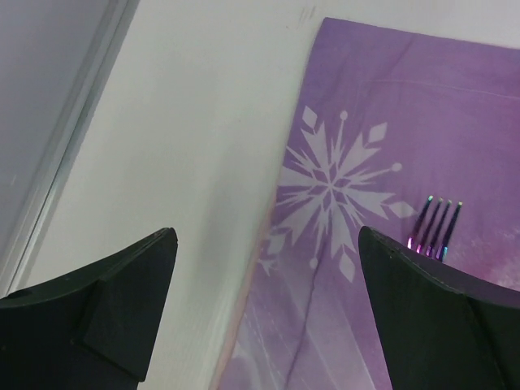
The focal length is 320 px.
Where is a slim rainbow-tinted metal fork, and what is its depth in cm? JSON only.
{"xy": [432, 244], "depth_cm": 22.1}
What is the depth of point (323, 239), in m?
0.230
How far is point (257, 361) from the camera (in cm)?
21.9
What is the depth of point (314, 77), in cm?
26.1
